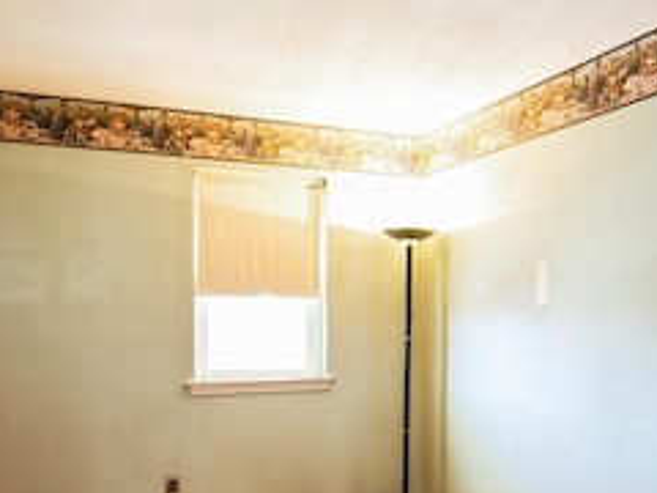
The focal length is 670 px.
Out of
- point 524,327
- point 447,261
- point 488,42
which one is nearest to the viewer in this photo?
point 488,42

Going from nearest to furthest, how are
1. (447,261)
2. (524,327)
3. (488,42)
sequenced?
(488,42)
(524,327)
(447,261)

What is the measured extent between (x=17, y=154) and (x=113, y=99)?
0.61 meters

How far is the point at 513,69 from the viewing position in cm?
342

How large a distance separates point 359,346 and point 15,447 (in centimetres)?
215

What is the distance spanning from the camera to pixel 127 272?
12.8ft

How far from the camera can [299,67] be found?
134 inches

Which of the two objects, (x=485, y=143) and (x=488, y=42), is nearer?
(x=488, y=42)

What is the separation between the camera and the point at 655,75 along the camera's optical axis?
2.95m

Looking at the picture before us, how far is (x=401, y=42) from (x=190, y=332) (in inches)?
80.2

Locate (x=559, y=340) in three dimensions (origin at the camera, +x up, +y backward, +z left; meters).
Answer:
(-0.50, -3.37, -1.17)

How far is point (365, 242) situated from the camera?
449 centimetres

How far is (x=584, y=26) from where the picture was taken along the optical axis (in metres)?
2.92

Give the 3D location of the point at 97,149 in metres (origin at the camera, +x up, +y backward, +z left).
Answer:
(0.53, -3.88, 1.32)

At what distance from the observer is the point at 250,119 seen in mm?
4242

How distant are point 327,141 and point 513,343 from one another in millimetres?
1755

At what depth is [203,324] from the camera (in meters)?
4.08

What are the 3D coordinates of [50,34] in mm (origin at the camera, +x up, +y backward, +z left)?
(893, -3005, 1204)

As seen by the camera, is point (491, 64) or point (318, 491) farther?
point (318, 491)

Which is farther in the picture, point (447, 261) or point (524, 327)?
point (447, 261)

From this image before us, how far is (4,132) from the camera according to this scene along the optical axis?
370 cm

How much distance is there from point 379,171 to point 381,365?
51.3 inches

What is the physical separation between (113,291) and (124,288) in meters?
0.06
